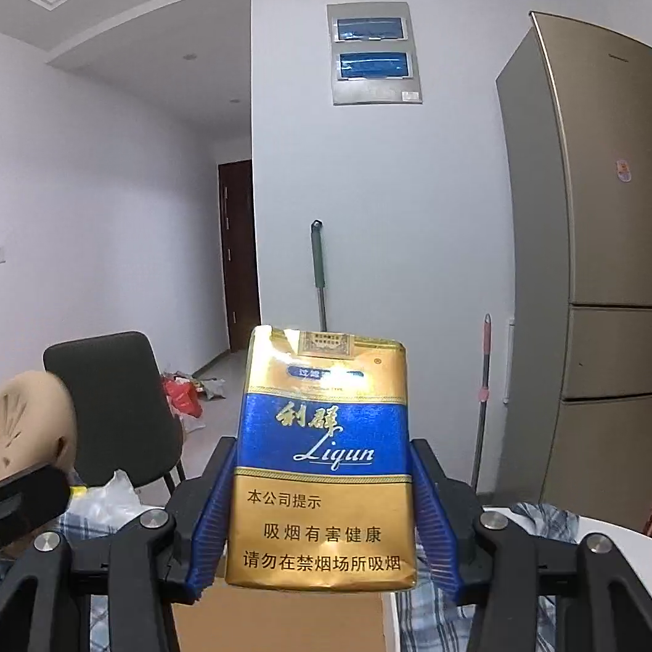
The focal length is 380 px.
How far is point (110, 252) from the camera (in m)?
2.211
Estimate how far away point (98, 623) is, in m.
0.272
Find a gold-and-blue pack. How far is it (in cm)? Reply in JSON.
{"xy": [321, 492], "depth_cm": 10.0}
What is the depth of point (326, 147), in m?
1.234
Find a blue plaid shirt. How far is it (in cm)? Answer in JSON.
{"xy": [435, 628], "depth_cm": 28.7}
